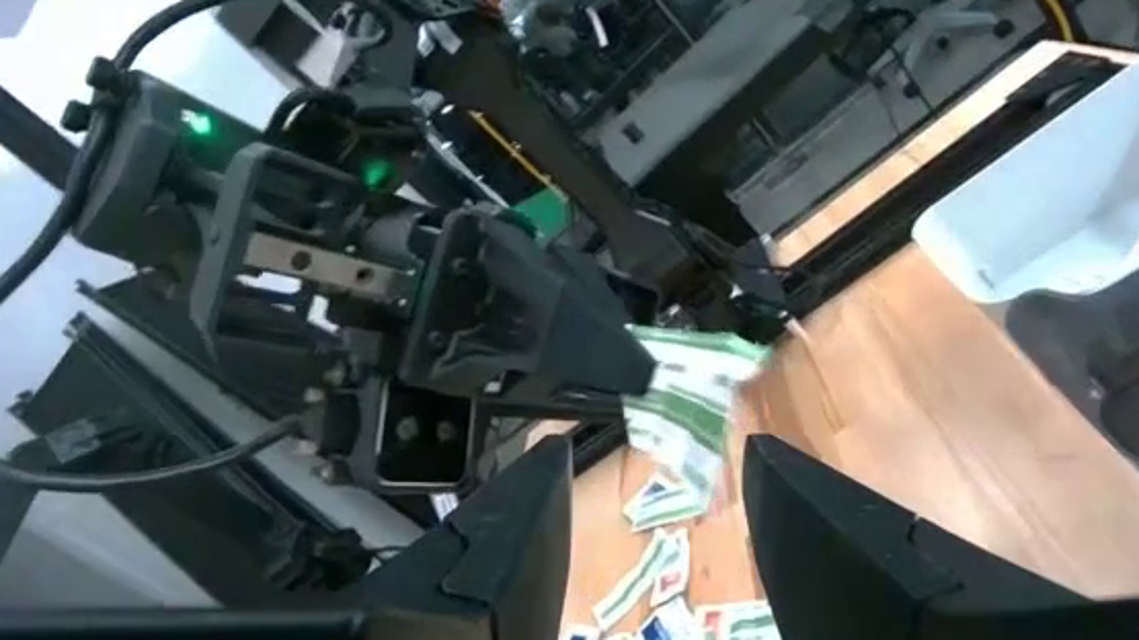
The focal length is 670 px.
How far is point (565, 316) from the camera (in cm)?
20.1
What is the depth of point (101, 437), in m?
0.70
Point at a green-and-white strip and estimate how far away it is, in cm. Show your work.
Position in the image: (616, 604)
Edges: (599, 623), (668, 542)
Size in the image = √((668 − 599)² + (623 − 542)²) = 106 px
Physical size ≈ 8.6 cm
Distance = focal length × physical size ÷ size in the image = 670 × 8.6 ÷ 106 = 54.4 cm
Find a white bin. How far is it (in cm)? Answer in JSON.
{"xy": [1131, 169], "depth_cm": 42.8}
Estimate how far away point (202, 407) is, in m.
2.65
